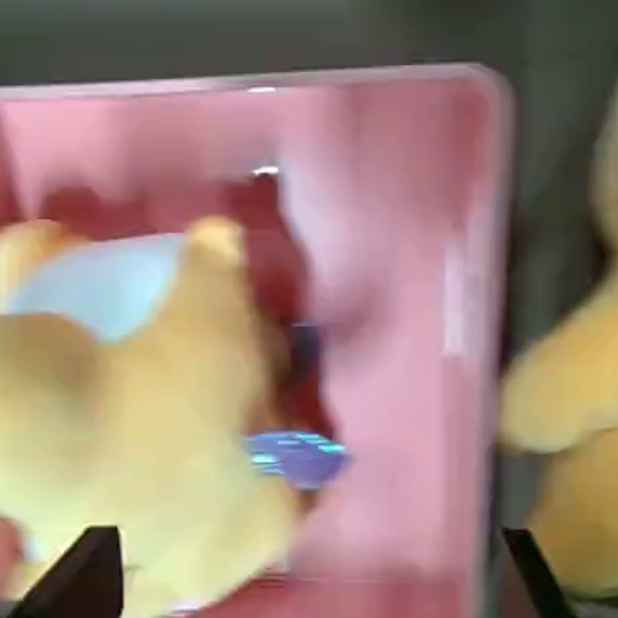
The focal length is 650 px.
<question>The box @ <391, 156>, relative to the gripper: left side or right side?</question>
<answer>Relative to the end effector, the box @ <391, 156> falls on the right.</answer>
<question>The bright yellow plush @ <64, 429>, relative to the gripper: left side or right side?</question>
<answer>Relative to the end effector, the bright yellow plush @ <64, 429> falls on the left.</answer>
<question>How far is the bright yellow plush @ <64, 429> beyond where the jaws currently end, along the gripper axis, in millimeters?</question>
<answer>The fingertips would come level with the bright yellow plush @ <64, 429> after a forward move of 35 mm.</answer>
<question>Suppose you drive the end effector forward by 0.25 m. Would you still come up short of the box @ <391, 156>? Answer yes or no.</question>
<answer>No.</answer>
